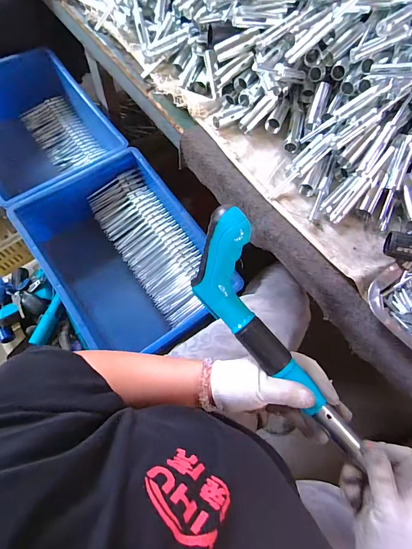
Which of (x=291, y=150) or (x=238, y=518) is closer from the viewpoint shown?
(x=238, y=518)

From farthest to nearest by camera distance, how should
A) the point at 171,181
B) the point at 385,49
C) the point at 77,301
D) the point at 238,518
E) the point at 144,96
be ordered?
the point at 171,181, the point at 77,301, the point at 144,96, the point at 385,49, the point at 238,518

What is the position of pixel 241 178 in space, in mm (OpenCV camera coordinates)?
(53, -146, 483)

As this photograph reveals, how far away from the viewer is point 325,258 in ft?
1.450

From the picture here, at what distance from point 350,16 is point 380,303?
1.427ft

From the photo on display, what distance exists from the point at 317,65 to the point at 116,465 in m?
0.578

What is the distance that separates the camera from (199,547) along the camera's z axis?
0.191 m

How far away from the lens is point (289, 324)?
544 mm

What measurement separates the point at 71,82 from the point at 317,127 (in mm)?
618

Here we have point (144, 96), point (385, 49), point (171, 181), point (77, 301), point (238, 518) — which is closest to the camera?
point (238, 518)

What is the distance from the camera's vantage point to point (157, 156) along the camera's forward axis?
41.10 inches

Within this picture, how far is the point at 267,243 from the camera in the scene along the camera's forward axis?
0.480 metres

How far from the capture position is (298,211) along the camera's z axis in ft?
1.546

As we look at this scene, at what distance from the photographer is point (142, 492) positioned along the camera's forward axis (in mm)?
198

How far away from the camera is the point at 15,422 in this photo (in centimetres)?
18.2

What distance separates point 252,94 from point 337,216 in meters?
0.231

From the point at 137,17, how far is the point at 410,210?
0.563 m

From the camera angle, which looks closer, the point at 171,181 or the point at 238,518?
the point at 238,518

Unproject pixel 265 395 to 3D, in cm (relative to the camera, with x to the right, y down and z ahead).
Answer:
(6.4, 13.0, 34.2)

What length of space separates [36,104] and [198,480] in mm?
1023

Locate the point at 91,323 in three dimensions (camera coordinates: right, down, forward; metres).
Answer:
(-0.249, 0.107, 0.691)

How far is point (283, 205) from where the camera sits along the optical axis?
0.473 m
